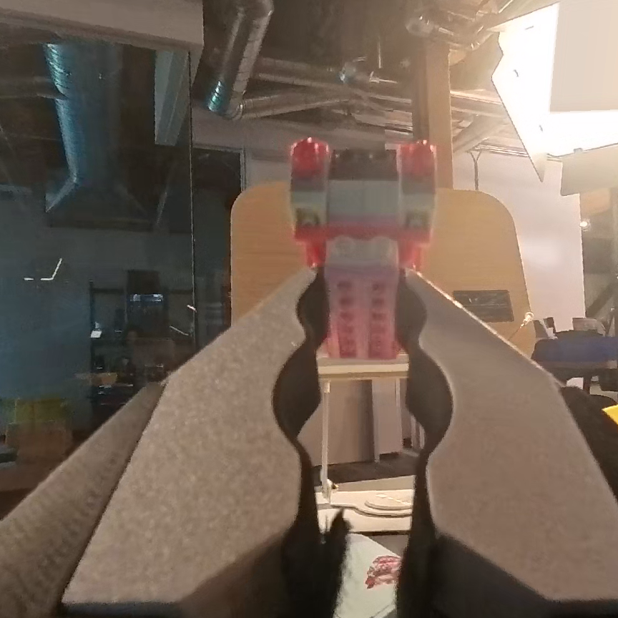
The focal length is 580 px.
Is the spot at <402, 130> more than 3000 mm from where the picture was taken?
Yes

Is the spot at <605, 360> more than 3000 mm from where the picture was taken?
No

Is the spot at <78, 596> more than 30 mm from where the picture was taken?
Yes

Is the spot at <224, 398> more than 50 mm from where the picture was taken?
Yes

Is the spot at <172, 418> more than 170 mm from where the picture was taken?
No

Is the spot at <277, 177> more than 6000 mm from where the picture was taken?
No

